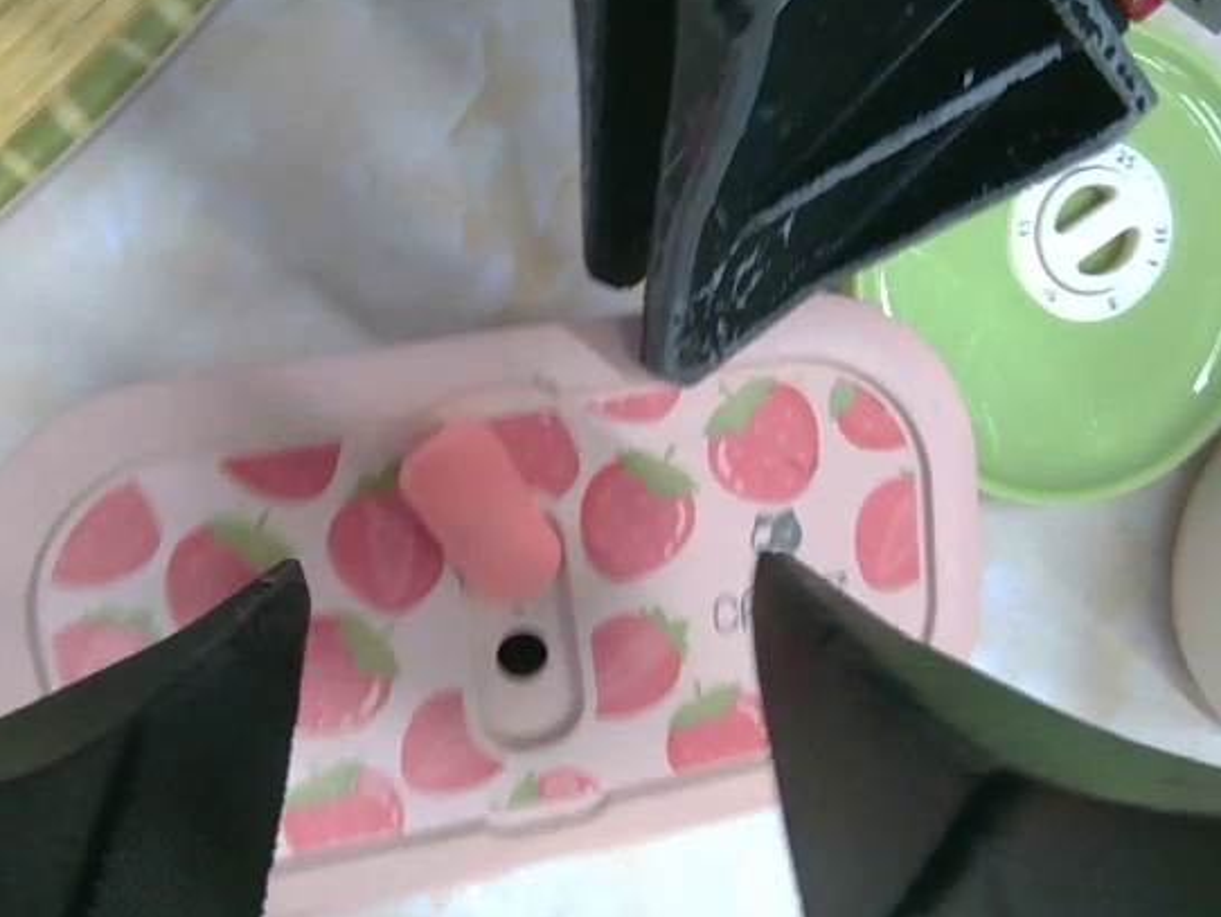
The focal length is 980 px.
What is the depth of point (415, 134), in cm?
21.6
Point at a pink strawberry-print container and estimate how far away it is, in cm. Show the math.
Location: (523, 733)
Opposite edges: (436, 342), (518, 863)
Size in the image = √((518 - 436)² + (863 - 342)²) = 527 px
True size ≈ 10.1 cm
Depth = focal length × true size / size in the image = 980 × 10.1 / 527 = 18.8 cm
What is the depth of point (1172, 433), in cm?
24.0
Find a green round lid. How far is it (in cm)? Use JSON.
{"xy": [1093, 300], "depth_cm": 23.7}
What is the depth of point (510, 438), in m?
0.173
